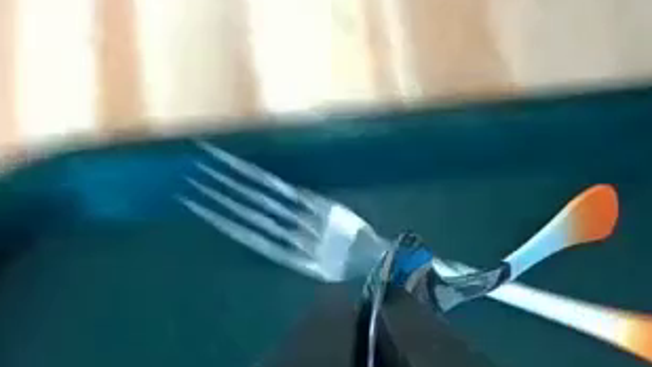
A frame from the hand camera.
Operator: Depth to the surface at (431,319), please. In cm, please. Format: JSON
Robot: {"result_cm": 9.0}
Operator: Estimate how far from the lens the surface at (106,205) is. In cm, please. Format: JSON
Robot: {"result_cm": 21.9}
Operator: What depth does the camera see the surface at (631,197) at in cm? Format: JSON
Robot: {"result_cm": 24.1}
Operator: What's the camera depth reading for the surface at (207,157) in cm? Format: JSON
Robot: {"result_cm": 22.1}
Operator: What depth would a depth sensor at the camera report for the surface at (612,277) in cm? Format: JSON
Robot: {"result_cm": 23.2}
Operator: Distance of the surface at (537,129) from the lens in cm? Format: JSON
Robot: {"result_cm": 23.8}
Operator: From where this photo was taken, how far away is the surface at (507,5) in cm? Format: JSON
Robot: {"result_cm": 26.1}
